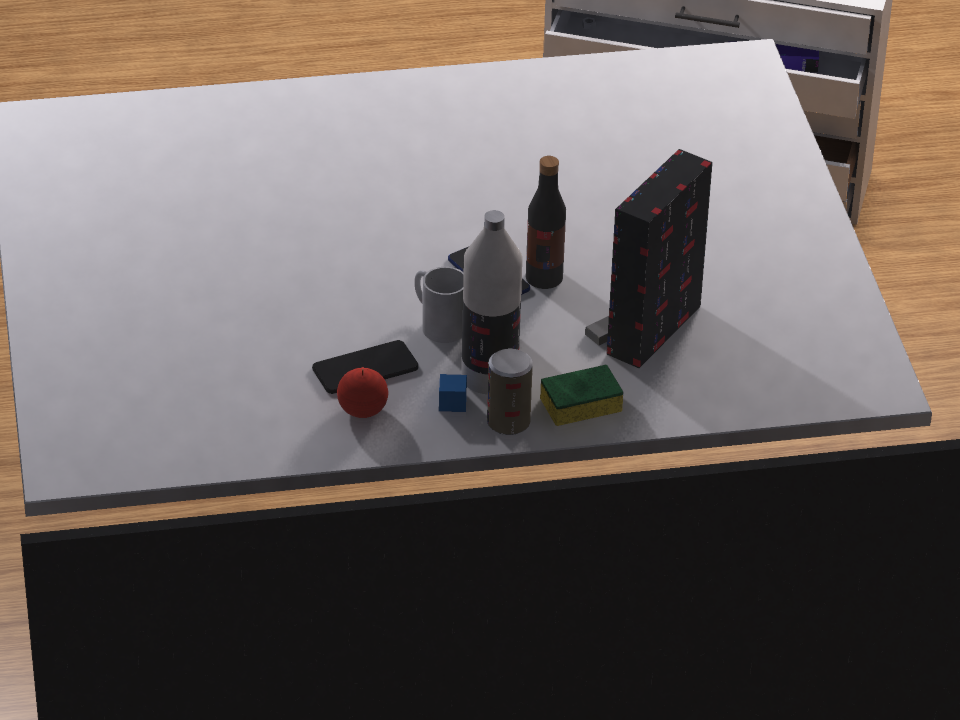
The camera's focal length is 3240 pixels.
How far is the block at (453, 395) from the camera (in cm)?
490.4
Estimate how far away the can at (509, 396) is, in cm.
503.2
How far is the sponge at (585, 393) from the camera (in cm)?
494.3
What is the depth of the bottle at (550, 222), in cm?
507.9
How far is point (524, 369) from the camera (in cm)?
483.0
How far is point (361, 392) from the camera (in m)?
4.875
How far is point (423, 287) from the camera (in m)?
5.026
